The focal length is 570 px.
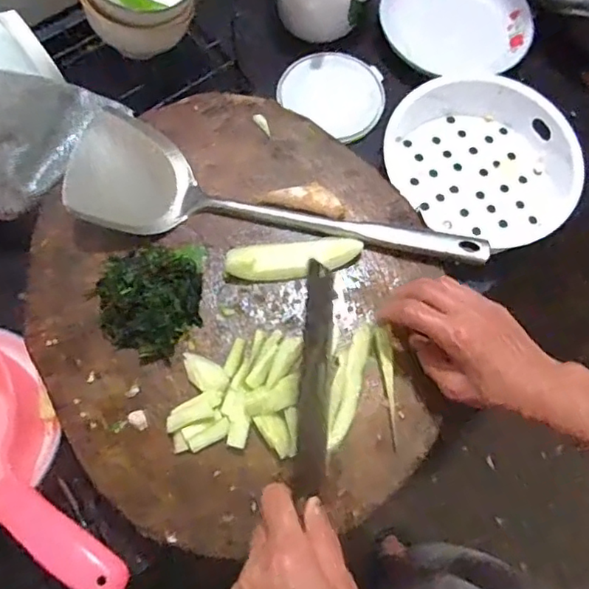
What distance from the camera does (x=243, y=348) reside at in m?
0.504

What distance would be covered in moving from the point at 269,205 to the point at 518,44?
396mm

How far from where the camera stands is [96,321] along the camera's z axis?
1.701ft

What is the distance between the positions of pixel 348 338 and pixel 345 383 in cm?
3.9

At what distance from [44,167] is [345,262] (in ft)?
1.008

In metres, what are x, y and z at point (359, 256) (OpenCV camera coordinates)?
(0.062, -0.036, 0.534)

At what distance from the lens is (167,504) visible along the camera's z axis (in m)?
0.467

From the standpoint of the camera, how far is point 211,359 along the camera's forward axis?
1.637 ft

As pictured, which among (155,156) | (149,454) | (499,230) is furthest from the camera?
(499,230)

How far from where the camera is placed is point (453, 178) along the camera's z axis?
644 mm

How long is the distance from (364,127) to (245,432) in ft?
1.305

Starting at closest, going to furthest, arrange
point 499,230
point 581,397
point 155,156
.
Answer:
point 581,397
point 155,156
point 499,230

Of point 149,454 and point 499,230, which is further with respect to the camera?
point 499,230

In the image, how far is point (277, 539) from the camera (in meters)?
0.340

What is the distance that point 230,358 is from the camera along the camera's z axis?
1.639 ft

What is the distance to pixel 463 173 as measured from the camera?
0.645m

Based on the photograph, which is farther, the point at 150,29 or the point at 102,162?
the point at 150,29

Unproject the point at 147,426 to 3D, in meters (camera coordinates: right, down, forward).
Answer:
(-0.123, 0.111, 0.491)

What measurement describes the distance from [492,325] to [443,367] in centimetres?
5.0

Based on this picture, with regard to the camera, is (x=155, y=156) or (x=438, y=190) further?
(x=438, y=190)

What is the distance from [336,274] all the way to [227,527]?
0.763 feet

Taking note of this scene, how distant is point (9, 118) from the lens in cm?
52.2

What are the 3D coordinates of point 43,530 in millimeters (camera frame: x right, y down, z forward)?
(-183, 172, 433)
